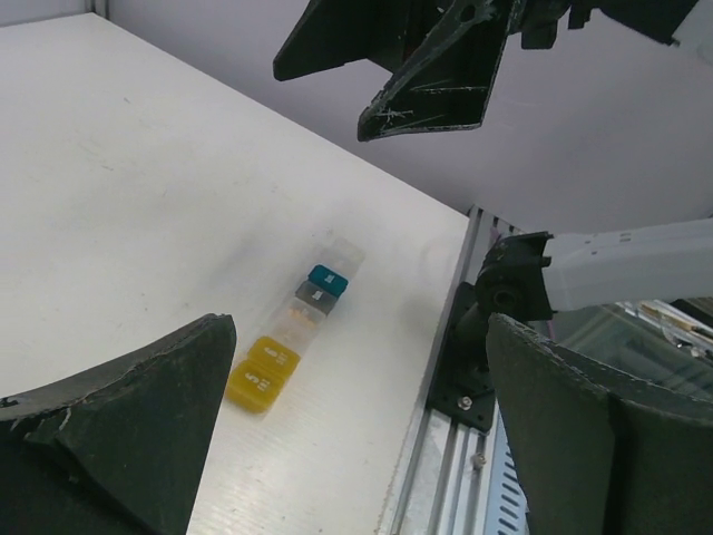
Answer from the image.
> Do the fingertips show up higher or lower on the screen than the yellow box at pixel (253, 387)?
higher
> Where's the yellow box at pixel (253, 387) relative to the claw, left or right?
left
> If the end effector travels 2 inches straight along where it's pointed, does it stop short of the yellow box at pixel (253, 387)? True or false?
true
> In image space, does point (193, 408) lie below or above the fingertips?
below
